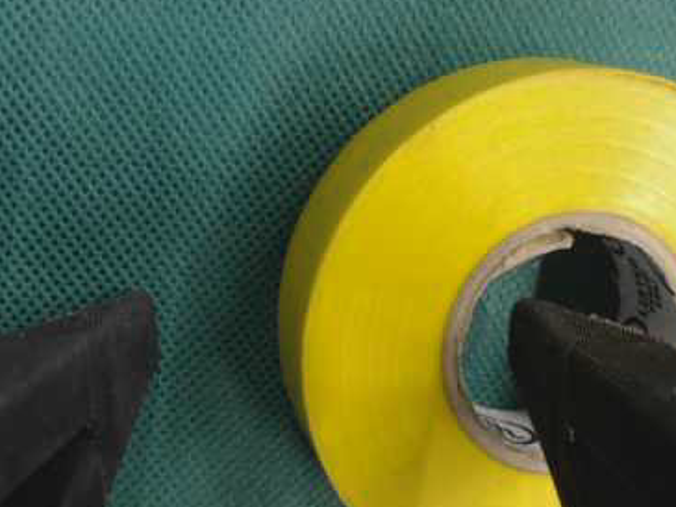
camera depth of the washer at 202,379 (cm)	Washer not found
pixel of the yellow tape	606,154
